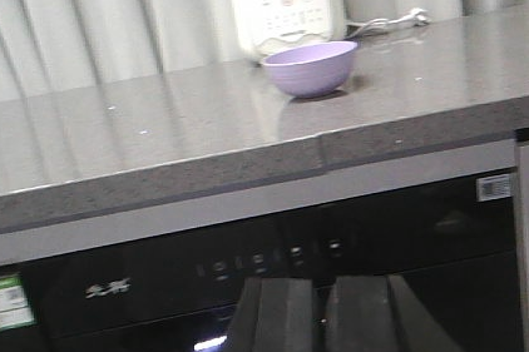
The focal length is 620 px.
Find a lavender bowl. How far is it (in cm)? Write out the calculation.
Location: (311, 70)
Opposite edges: (271, 77), (352, 63)
Span in pixels = sqrt((352 - 271)^2 + (77 - 63)^2) = 82 px
True span: about 11.2 cm
Distance = focal length * true span / span in pixels = 620 * 11.2 / 82 = 84.7 cm
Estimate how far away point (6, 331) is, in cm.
75.5
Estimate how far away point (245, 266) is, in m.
0.76
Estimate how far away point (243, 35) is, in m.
1.13
